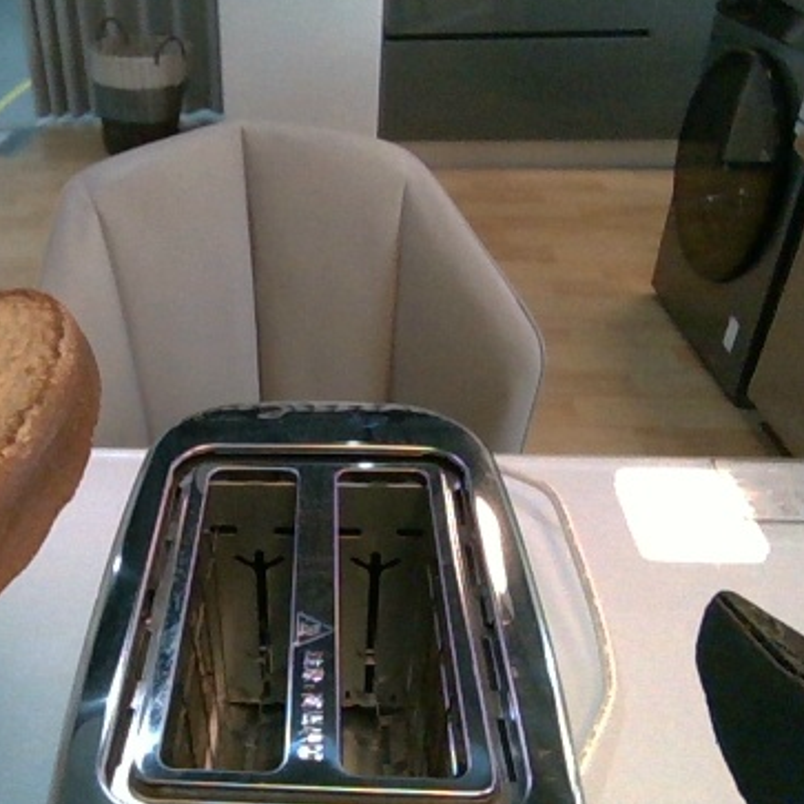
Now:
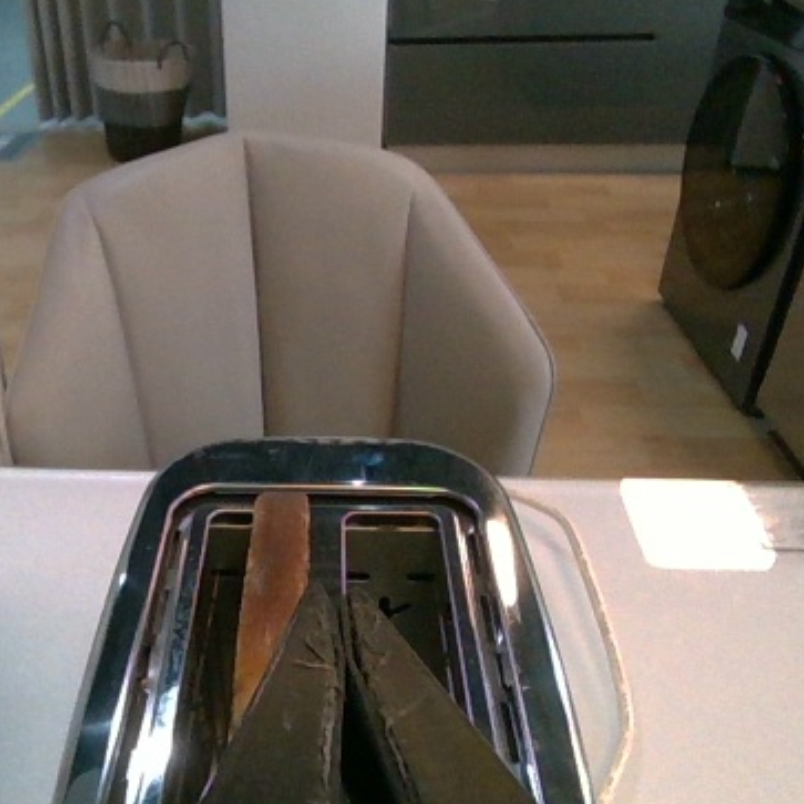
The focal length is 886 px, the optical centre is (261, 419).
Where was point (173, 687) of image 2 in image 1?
[175, 624]
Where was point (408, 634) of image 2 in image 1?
[398, 586]
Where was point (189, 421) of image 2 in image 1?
[187, 405]
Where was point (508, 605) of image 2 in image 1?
[490, 552]
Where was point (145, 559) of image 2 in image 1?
[147, 514]
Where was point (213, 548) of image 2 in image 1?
[212, 503]
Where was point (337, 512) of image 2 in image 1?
[331, 470]
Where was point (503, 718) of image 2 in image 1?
[484, 652]
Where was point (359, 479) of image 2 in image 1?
[353, 440]
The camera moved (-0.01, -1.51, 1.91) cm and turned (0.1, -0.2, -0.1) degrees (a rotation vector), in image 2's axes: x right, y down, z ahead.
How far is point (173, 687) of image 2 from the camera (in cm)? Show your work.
Same point in image 1: (175, 624)
Lens distortion: small
With the camera's turn undone = (175, 624) rotated by (-0.1, 0.2, 0.1) degrees = (178, 625)
Parallax in y = 625 - 687 = -62 px
Pixels from centre = 625 - 419 = 206 px
Depth = (focal length · move down - pixels from centre · move ahead) / parallax = (886 · (-1.51) - 206 · 1.91) / (-62) = (-1337.86 - 393.46) / (-62) = -1731.32 / (-62) = 27.9 cm
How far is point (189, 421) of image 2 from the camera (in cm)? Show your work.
Same point in image 1: (187, 405)
Lens distortion: small
With the camera's turn undone = (187, 405) rotated by (-0.1, 0.2, 0.1) degrees = (190, 406)
Parallax in y = 406 - 421 = -15 px
Pixels from centre = 406 - 419 = -13 px
Depth = (focal length · move down - pixels from centre · move ahead) / parallax = (886 · (-1.51) - (-13) · 1.91) / (-15) = (-1337.86 - (-24.83)) / (-15) = -1313.03 / (-15) = 87.5 cm
